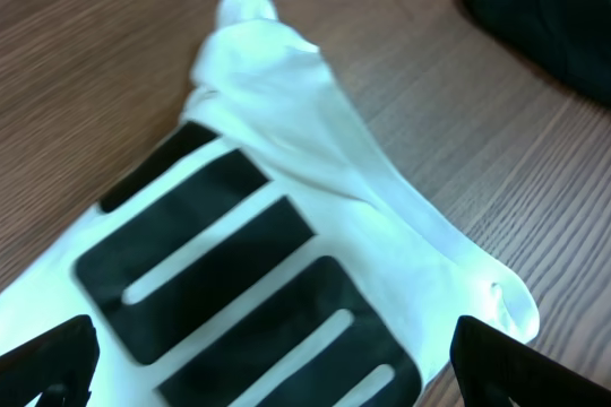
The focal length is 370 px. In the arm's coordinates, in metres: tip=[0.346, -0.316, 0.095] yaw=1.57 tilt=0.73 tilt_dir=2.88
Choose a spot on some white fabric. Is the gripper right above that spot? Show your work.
White fabric: pixel (268, 100)
Where the gripper would land: (245, 320)
Offset right in the picture ≈ 0.007 m
Offset up in the picture ≈ 0.095 m
Picture right, in the arm's axes = (cos(yaw), sin(yaw)) = (cos(1.57), sin(1.57)) = (0.001, 1.000)
Picture up, in the arm's axes = (-sin(yaw), cos(yaw)) = (-1.000, 0.001)
Move = offset right · picture right + offset up · picture up = 0.007 · (0.001, 1.000) + 0.095 · (-1.000, 0.001) = (-0.095, 0.007) m
Goal = tip + move = (0.346, -0.316) + (-0.095, 0.007) = (0.251, -0.309) m
Distance to move = √((-0.095)² + 0.007²) = 0.095 m
Lined up (within 0.02 m)? 0.095 ≥ 0.02, so no
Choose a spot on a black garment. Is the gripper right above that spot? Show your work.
Black garment: pixel (575, 34)
Where the gripper would land: (245, 320)
Offset right in the picture ≈ 0.259 m
Offset up in the picture ≈ 0.210 m
Picture right, in the arm's axes = (cos(yaw), sin(yaw)) = (cos(1.57), sin(1.57)) = (0.001, 1.000)
Picture up, in the arm's axes = (-sin(yaw), cos(yaw)) = (-1.000, 0.001)
Move = offset right · picture right + offset up · picture up = 0.259 · (0.001, 1.000) + 0.210 · (-1.000, 0.001) = (-0.210, 0.259) m
Goal = tip + move = (0.346, -0.316) + (-0.210, 0.259) = (0.136, -0.057) m
Distance to move = √((-0.210)² + 0.259²) = 0.333 m
Lined up (within 0.02 m)? 0.333 ≥ 0.02, so no
